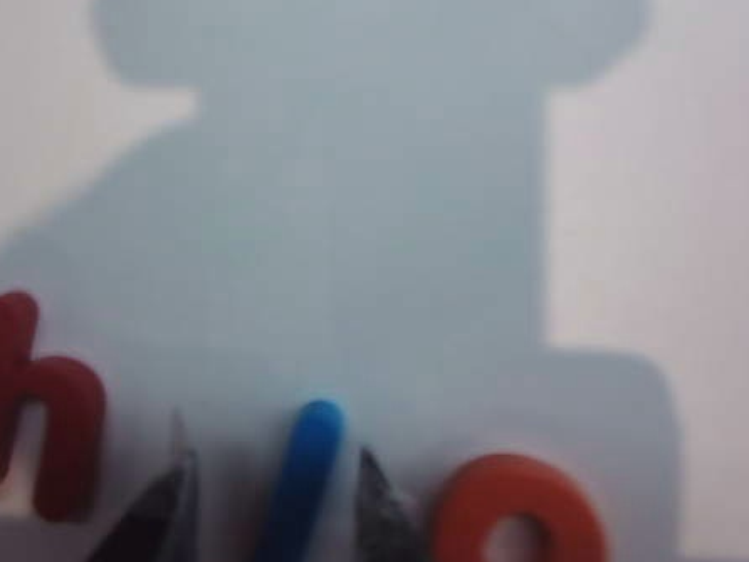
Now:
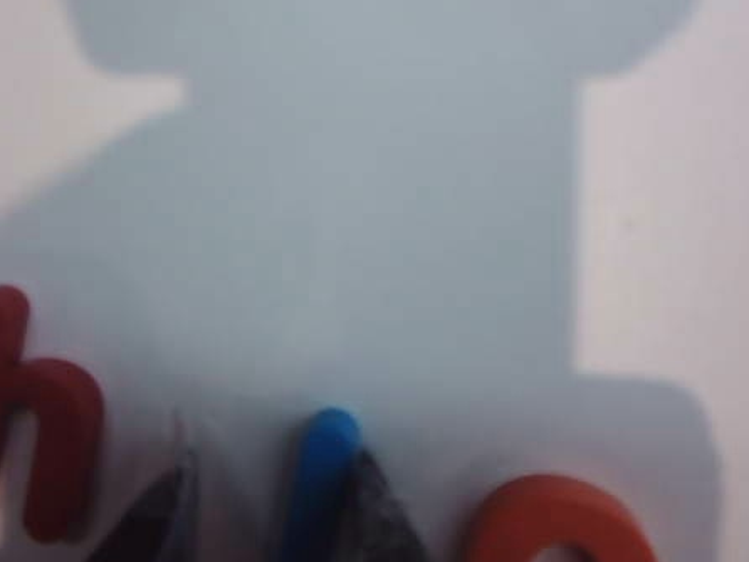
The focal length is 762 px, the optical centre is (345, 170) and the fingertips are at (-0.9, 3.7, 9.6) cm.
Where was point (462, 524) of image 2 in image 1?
[429, 500]
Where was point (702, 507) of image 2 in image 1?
[661, 474]
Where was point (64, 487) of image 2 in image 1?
[71, 471]
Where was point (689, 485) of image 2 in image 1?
[647, 455]
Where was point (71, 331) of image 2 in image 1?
[77, 332]
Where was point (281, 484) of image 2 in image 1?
[269, 470]
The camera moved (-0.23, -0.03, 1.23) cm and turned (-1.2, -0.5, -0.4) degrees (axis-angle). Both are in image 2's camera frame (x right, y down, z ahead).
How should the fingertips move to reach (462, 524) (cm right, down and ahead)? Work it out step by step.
Same point in image 1: (429, 500)
Lens distortion: small
Without the rotation = (429, 500) rotated by (1.2, 0.5, 0.4) degrees = (433, 482)
Parallax in y = 482 - 524 = -42 px
Pixels from centre = 482 - 170 = 312 px
Depth = (focal length × move down - pixels from centre × move ahead) / parallax = (762 × (-0.03) - 312 × 1.23) / (-42) = (-22.86 - 383.76) / (-42) = -406.62 / (-42) = 9.7 cm
Right of the camera = (x - centre x) × depth / focal length = (462 - 345) × 9.7 / 762 = 1.5 cm
Down from the camera = (y - centre y) × depth / focal length = (524 - 170) × 9.7 / 762 = 4.5 cm
From the fingertips = (right, down, depth) - fingertips = (1.5, 4.5, 9.7) - (-0.9, 3.7, 9.6) = (2.4, 0.8, 0.1) cm
Between the fingers? maybe
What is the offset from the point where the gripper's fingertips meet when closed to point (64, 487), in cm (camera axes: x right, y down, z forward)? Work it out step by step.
Same point in image 1: (71, 471)
Lens distortion: small
Without the rotation = (71, 471) rotated by (1.2, 0.5, 0.4) degrees = (79, 450)
Parallax in y = 450 - 487 = -37 px
Pixels from centre = 450 - 170 = 280 px
Depth = (focal length × move down - pixels from centre × move ahead) / parallax = (762 × (-0.03) - 280 × 1.23) / (-37) = (-22.86 - 344.4) / (-37) = -367.26 / (-37) = 9.9 cm
Right of the camera = (x - centre x) × depth / focal length = (64 - 345) × 9.9 / 762 = -3.7 cm
Down from the camera = (y - centre y) × depth / focal length = (487 - 170) × 9.9 / 762 = 4.1 cm
From the fingertips = (right, down, depth) - fingertips = (-3.7, 4.1, 9.9) - (-0.9, 3.7, 9.6) = (-2.8, 0.4, 0.3) cm
Between the fingers? maybe
